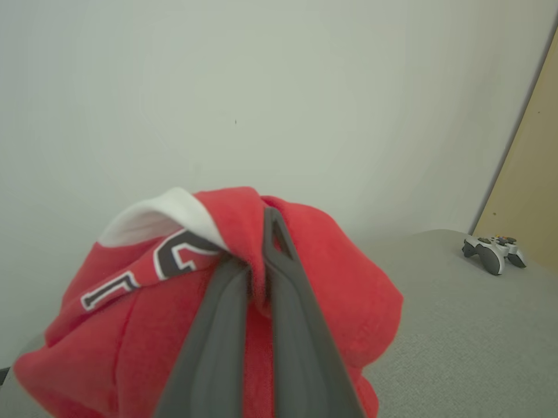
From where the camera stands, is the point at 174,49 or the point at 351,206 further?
the point at 351,206

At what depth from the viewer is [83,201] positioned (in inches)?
19.87

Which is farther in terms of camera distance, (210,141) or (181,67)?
(210,141)

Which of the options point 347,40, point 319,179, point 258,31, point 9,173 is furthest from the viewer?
point 319,179

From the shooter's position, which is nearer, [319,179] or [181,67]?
[181,67]

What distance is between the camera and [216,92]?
0.553 meters

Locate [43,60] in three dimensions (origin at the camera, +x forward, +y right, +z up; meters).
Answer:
(0.411, -0.357, 0.230)

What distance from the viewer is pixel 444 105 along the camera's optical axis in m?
0.835

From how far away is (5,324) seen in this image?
50.4 cm

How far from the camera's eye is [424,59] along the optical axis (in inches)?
29.36

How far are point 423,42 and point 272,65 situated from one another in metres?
0.390

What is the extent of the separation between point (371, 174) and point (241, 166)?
370mm

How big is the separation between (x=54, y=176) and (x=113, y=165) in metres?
0.100

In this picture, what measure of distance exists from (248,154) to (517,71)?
2.823 feet

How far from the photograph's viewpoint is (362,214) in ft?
2.808

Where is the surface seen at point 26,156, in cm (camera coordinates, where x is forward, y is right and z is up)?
(43.9, -42.0, 9.0)

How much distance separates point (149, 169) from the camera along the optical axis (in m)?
0.543

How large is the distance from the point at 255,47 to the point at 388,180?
0.507 meters

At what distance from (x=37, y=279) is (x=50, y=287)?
0.030 meters

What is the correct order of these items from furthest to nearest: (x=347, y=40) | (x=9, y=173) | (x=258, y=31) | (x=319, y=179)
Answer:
(x=319, y=179), (x=347, y=40), (x=258, y=31), (x=9, y=173)

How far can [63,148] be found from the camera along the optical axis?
1.516 ft

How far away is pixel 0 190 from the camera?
17.10 inches

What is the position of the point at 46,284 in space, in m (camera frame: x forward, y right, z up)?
(0.520, -0.469, -0.151)
